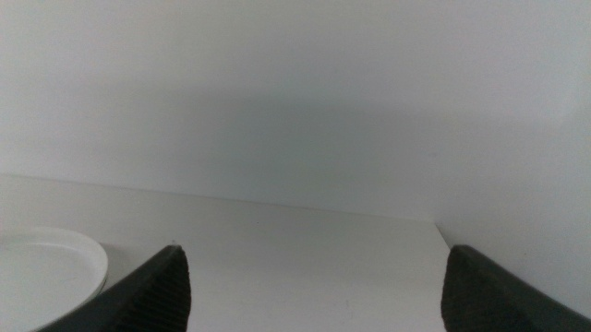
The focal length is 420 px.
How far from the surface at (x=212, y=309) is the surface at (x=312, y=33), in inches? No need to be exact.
15 inches
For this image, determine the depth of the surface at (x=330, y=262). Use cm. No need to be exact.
52 centimetres
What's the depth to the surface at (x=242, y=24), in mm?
581 millimetres
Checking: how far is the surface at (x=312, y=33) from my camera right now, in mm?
582 millimetres
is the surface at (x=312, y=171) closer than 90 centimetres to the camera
yep
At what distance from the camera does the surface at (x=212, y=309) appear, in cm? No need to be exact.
42 centimetres
